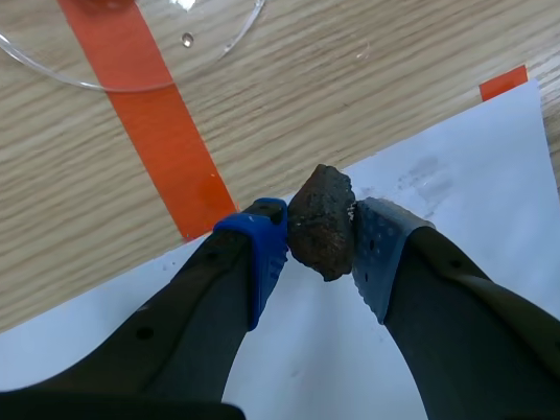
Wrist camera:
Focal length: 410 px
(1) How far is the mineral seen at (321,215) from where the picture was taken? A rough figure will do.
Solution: roughly 5 in
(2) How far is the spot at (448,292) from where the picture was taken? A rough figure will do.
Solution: roughly 4 in
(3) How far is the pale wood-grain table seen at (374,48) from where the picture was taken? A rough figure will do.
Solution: roughly 5 in
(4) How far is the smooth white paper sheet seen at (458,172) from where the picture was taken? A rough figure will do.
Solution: roughly 6 in
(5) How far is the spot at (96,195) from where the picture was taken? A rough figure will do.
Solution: roughly 5 in
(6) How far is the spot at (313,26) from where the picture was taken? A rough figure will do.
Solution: roughly 5 in
